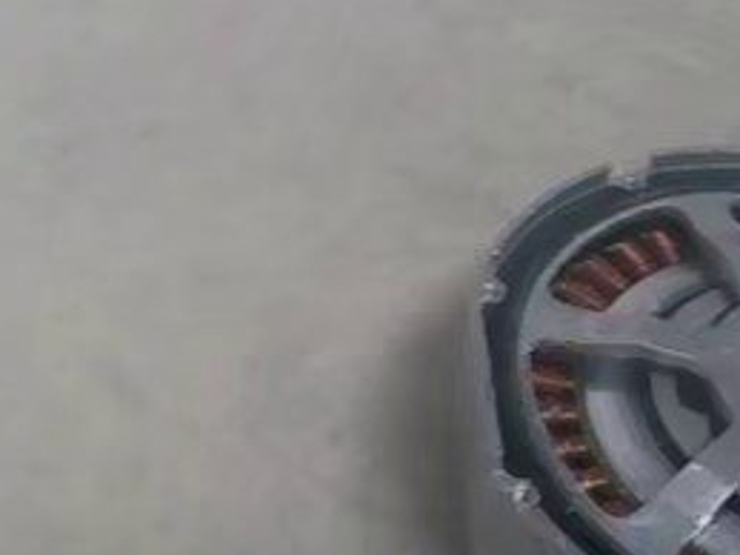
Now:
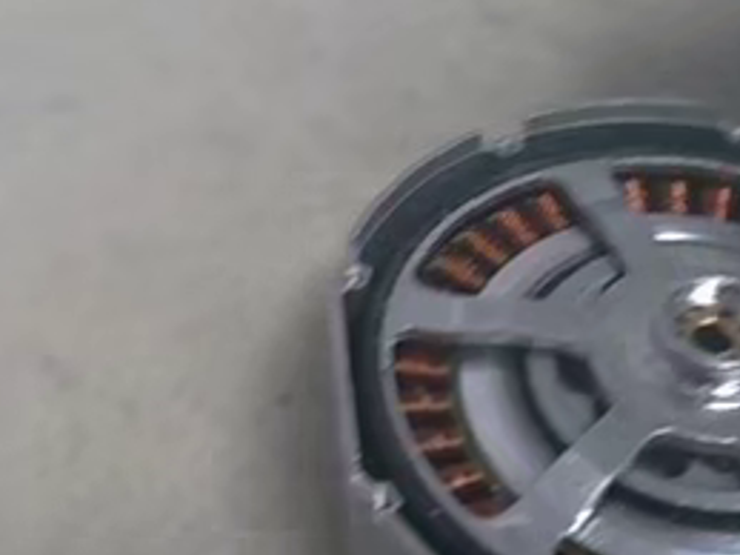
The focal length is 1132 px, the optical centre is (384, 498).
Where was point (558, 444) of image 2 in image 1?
[680, 456]
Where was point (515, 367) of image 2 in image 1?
[639, 383]
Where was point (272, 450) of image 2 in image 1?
[380, 455]
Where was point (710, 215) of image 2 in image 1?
out of view
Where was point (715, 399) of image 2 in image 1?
out of view
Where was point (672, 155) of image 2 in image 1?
out of view
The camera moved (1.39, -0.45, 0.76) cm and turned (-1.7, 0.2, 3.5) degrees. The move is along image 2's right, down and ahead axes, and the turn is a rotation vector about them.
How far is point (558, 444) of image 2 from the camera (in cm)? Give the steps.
Same point in image 1: (680, 456)
Lens distortion: small
Without the rotation = (680, 456) rotated by (1.7, -0.2, -3.5) degrees = (672, 404)
Parallax in x = 672 − 558 = 114 px
Pixels from centre = 672 − 384 = 288 px
Depth = (focal length × move right − pixels from centre × move ahead) ÷ parallax = (1132 × 1.39 − 288 × 0.76) ÷ 114 = (1573.48 − 218.88) ÷ 114 = 1354.6 ÷ 114 = 11.9 cm
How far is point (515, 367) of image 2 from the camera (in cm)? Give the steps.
Same point in image 1: (639, 383)
Lens distortion: small
Without the rotation = (639, 383) rotated by (1.7, -0.2, -3.5) degrees = (627, 334)
Parallax in x = 627 − 515 = 112 px
Pixels from centre = 627 − 384 = 243 px
Depth = (focal length × move right − pixels from centre × move ahead) ÷ parallax = (1132 × 1.39 − 243 × 0.76) ÷ 112 = (1573.48 − 184.68) ÷ 112 = 1388.8 ÷ 112 = 12.4 cm
